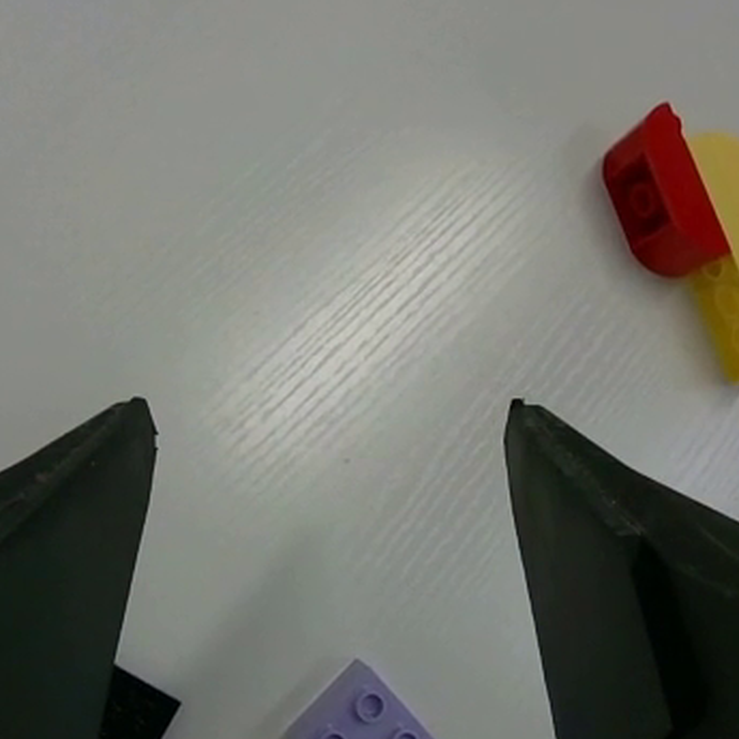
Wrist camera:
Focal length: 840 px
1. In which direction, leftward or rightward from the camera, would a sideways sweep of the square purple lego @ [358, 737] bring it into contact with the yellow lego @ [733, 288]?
rightward
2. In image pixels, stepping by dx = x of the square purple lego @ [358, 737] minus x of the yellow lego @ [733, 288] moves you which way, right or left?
left
